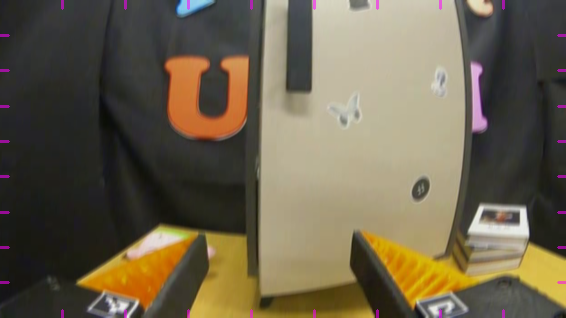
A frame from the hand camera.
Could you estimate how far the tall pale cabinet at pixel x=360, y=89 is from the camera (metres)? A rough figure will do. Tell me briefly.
Roughly 0.36 metres from the viewpoint.
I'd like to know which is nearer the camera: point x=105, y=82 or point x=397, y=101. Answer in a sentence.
Point x=397, y=101 is closer to the camera.
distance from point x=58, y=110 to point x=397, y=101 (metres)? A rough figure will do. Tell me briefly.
Straight line: 0.92 metres.
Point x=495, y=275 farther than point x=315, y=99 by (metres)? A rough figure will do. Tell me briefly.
Around 0.18 metres deeper.
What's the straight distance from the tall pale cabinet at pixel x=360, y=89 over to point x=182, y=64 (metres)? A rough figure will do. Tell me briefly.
Roughly 0.73 metres in a straight line.
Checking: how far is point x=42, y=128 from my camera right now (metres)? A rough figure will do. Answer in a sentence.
It's about 0.65 metres away.
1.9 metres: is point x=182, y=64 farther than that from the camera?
No.
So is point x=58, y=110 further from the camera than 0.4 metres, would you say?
Yes.
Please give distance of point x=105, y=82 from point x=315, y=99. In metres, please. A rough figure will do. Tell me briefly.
Around 0.88 metres.
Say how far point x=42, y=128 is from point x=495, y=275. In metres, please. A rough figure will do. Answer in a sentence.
It's about 1.31 metres.
